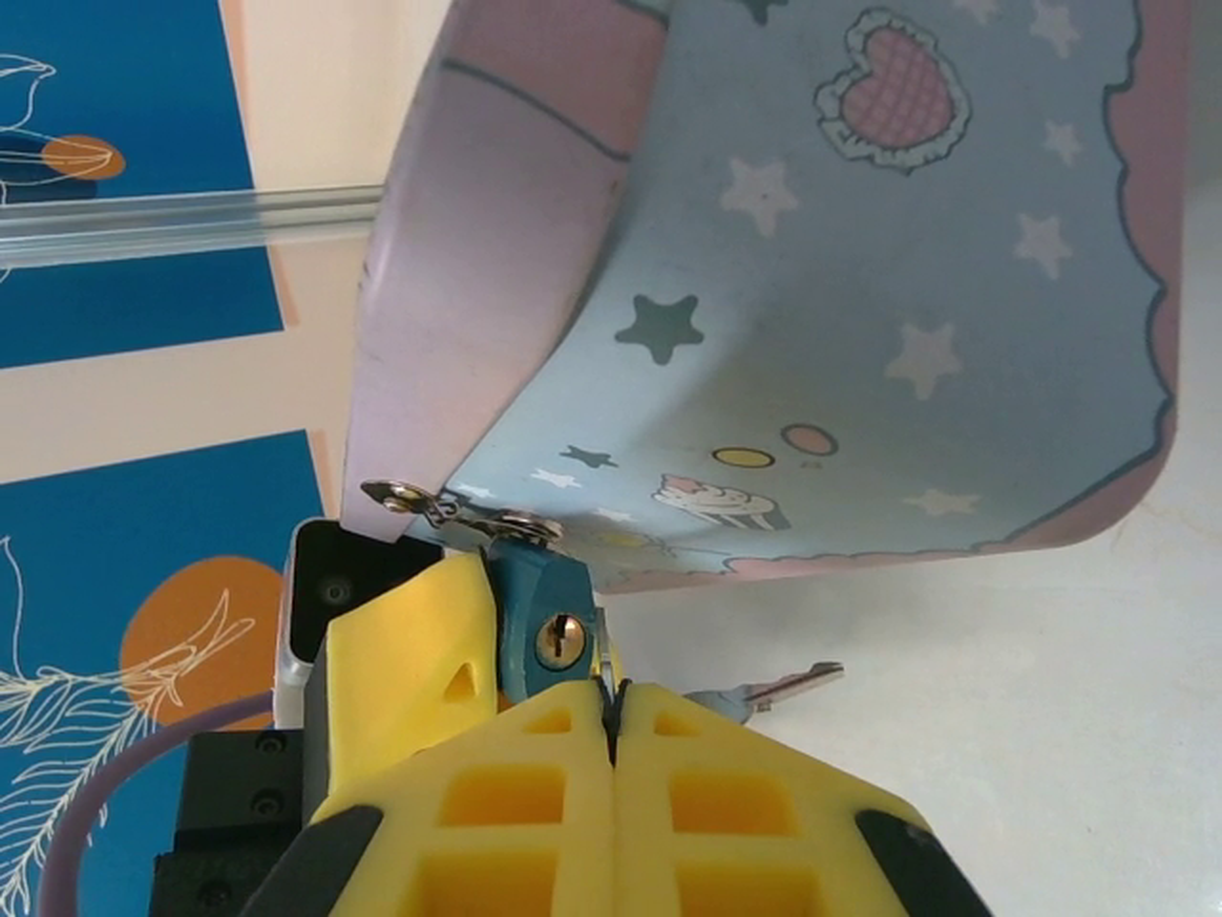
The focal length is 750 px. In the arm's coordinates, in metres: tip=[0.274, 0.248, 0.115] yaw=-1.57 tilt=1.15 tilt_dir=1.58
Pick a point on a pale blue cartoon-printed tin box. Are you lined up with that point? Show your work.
Pale blue cartoon-printed tin box: at (860, 287)
Spot straight below the gripper: (1151, 543)
Error right in the picture ~ 0.006 m (measured parallel to the ground, though from here the point appears left of the landing spot)
Error up in the picture ~ 0.054 m
Picture right, in the arm's axes = (cos(yaw), sin(yaw)) = (cos(-1.57), sin(-1.57)) = (0.001, -1.000)
Picture up, in the arm's axes = (-sin(yaw), cos(yaw)) = (1.000, 0.001)
Move = error right * picture right + error up * picture up = 0.006 * (0.001, -1.000) + 0.054 * (1.000, 0.001) = (0.054, -0.006) m
Target = tip + move = (0.274, 0.248) + (0.054, -0.006) = (0.328, 0.242) m
Distance to move = sqrt(0.054**2 + (-0.006)**2) = 0.054 m
Lined up (within 0.02 m)? 0.054 >= 0.02, so no
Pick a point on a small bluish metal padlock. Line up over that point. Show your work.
Small bluish metal padlock: at (548, 619)
Spot straight below the gripper: (1151, 543)
Error right in the picture ~ -0.022 m
Error up in the picture ~ 0.001 m
Picture right, in the arm's axes = (cos(yaw), sin(yaw)) = (cos(-1.57), sin(-1.57)) = (0.001, -1.000)
Picture up, in the arm's axes = (-sin(yaw), cos(yaw)) = (1.000, 0.001)
Move = error right * picture right + error up * picture up = -0.022 * (0.001, -1.000) + 0.001 * (1.000, 0.001) = (0.001, 0.022) m
Target = tip + move = (0.274, 0.248) + (0.001, 0.022) = (0.275, 0.270) m
Distance to move = sqrt(0.001**2 + 0.022**2) = 0.022 m
Already lined up (within 0.02 m)? 0.022 >= 0.02, so no
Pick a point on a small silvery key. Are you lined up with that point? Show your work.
Small silvery key: at (774, 690)
Spot straight below the gripper: (1151, 543)
Error right in the picture ~ -0.091 m
Error up in the picture ~ -0.114 m
Picture right, in the arm's axes = (cos(yaw), sin(yaw)) = (cos(-1.57), sin(-1.57)) = (0.001, -1.000)
Picture up, in the arm's axes = (-sin(yaw), cos(yaw)) = (1.000, 0.001)
Move = error right * picture right + error up * picture up = -0.091 * (0.001, -1.000) + (-0.114) * (1.000, 0.001) = (-0.114, 0.091) m
Target = tip + move = (0.274, 0.248) + (-0.114, 0.091) = (0.160, 0.339) m
Distance to move = sqrt((-0.114)**2 + 0.091**2) = 0.146 m
Lined up (within 0.02 m)? 0.146 >= 0.02, so no
